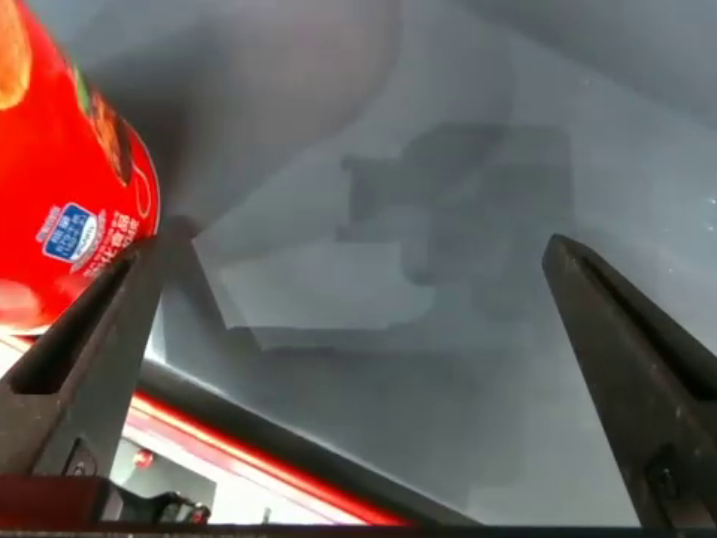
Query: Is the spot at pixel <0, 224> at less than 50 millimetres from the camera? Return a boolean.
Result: false
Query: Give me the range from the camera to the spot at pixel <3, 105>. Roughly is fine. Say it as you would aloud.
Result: seventy-one millimetres
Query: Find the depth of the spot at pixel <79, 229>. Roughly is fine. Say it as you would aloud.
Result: ninety-eight millimetres
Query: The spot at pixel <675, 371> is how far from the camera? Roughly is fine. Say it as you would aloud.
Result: eighty-seven millimetres
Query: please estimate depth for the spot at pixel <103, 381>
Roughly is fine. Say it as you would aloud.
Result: eighty-four millimetres
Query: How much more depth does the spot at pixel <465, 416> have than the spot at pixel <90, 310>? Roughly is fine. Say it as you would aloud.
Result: forty-nine millimetres
